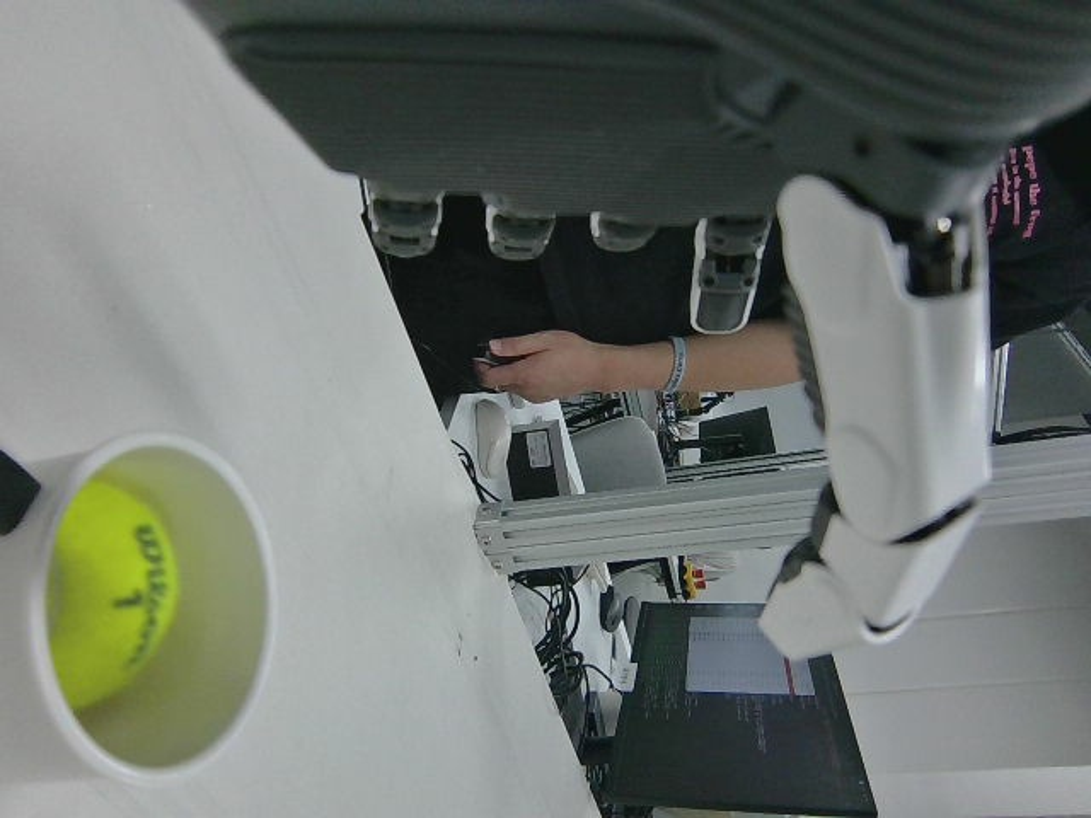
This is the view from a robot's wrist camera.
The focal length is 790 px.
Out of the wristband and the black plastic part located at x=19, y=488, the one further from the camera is the wristband.
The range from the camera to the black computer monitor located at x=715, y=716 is 112 centimetres.
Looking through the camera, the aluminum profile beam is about 66 centimetres away.
